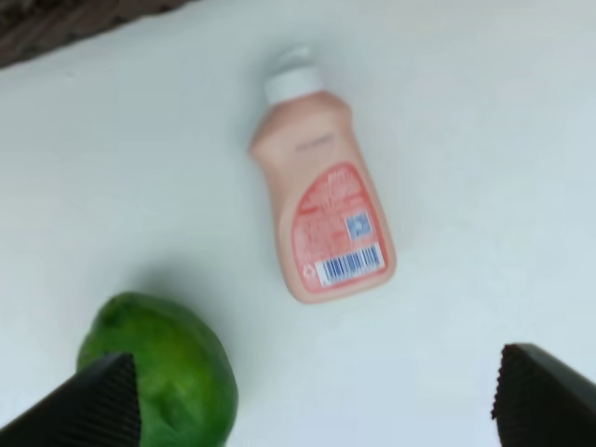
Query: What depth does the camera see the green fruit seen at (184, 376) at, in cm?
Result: 23.0 cm or so.
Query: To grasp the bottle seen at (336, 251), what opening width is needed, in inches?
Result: That'd be about 1.7 in.
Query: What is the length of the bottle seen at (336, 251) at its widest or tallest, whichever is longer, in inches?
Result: About 4.4 in.
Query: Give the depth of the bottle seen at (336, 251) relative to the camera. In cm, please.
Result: That's 24.9 cm.
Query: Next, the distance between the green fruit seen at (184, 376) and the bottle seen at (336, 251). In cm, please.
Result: ~8.2 cm
